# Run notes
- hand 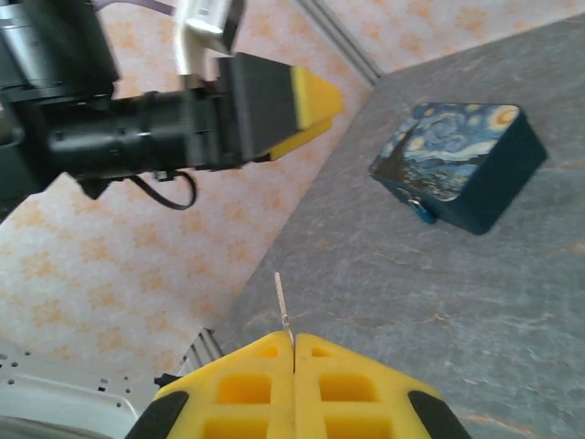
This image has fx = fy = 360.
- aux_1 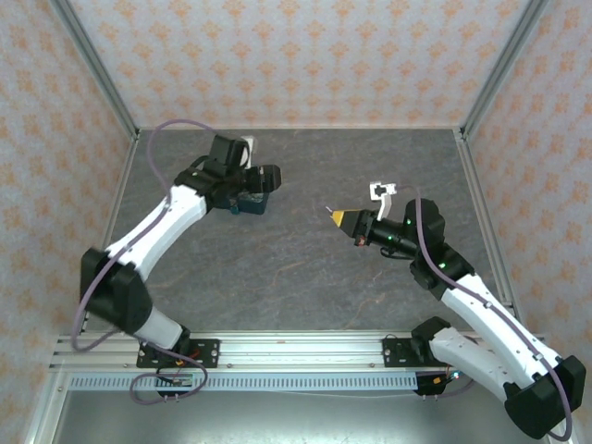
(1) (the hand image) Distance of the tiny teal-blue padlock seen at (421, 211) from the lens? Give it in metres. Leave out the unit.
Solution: 0.461
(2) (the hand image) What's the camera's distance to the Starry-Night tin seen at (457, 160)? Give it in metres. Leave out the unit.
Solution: 0.392
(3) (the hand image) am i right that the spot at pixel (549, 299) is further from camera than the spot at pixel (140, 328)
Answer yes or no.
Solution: No
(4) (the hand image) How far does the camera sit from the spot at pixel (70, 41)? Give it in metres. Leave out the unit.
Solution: 0.216
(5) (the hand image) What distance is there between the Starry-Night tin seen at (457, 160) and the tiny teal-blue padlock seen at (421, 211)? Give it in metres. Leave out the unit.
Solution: 0.090
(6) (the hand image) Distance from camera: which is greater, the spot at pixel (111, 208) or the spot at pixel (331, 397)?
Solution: spot at pixel (111, 208)
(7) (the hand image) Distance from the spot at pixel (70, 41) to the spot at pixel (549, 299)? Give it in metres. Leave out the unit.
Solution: 0.419
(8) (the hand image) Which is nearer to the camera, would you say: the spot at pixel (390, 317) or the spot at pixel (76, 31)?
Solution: spot at pixel (76, 31)
